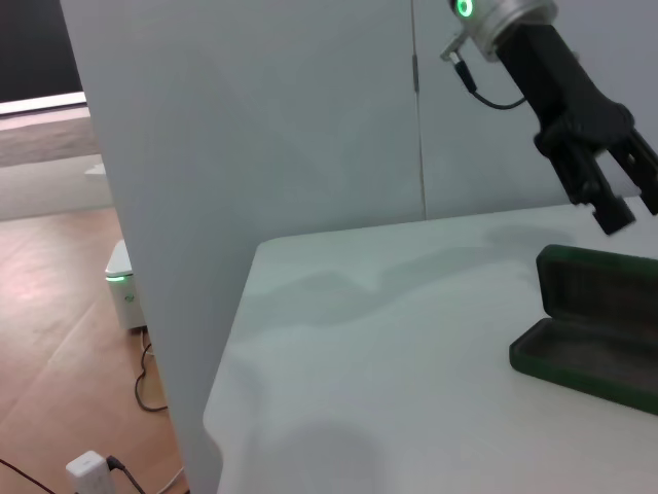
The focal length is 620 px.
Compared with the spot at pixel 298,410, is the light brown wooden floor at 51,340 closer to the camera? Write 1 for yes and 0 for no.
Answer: 0
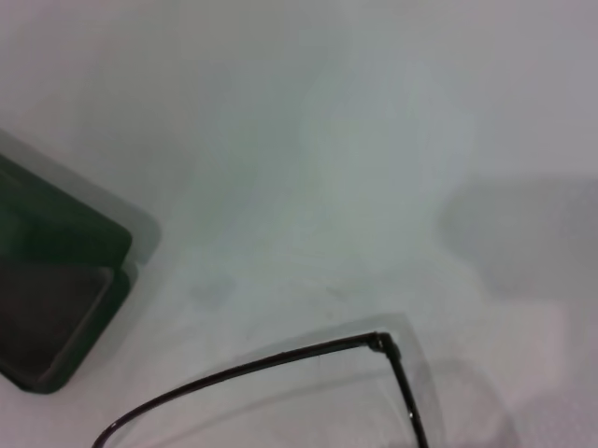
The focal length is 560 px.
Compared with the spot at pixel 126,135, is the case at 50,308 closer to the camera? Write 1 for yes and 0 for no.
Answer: 1
